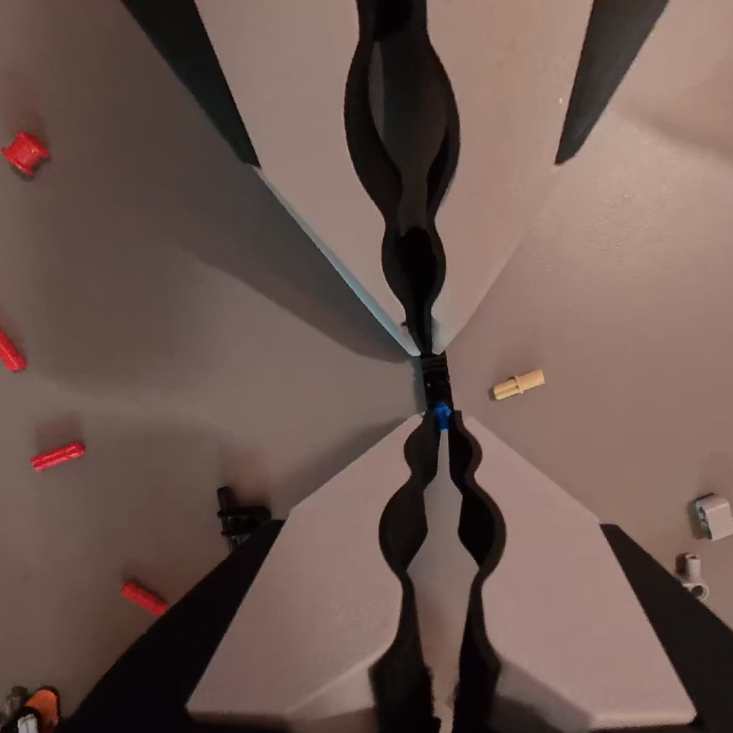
Q1. Is point (84,279) less than 10 inches out from the lens? True or false?
A1. true

Q2. Find the depth of point (341,31). Reply in plain English.
A2. 3.7 inches or so.

Q3. Does point (379,650) lie beyond 1.5 inches of the camera? True or false?
A3. true

